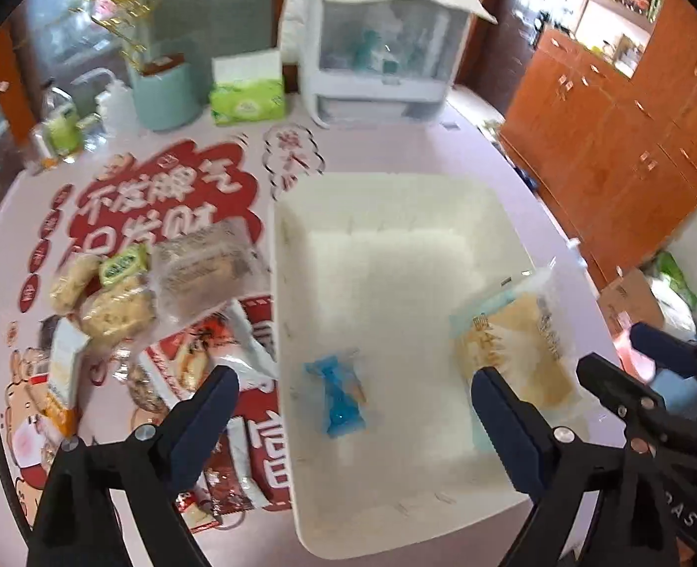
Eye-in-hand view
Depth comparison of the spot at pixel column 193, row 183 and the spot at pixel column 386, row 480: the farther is the spot at pixel column 193, row 183.
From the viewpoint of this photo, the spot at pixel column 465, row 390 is 27.5 cm away.
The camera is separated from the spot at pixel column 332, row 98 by 42.0 cm.
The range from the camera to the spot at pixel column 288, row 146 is 43.9 cm.
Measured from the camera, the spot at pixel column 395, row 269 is 33.7 cm away.
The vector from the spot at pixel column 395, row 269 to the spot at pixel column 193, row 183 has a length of 30.5 cm.
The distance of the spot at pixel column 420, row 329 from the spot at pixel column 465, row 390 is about 7.9 cm.
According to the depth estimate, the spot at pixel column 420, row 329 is 30.4 cm from the camera.
